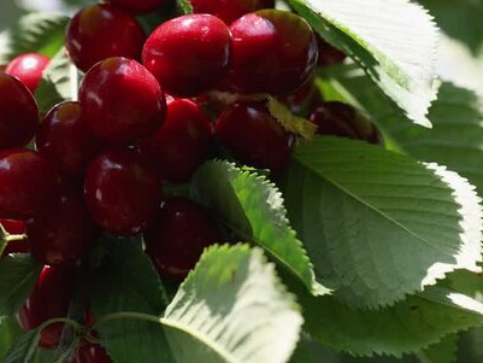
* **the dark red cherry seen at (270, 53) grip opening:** 0.9 inches
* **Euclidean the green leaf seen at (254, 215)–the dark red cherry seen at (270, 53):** 2.0 inches
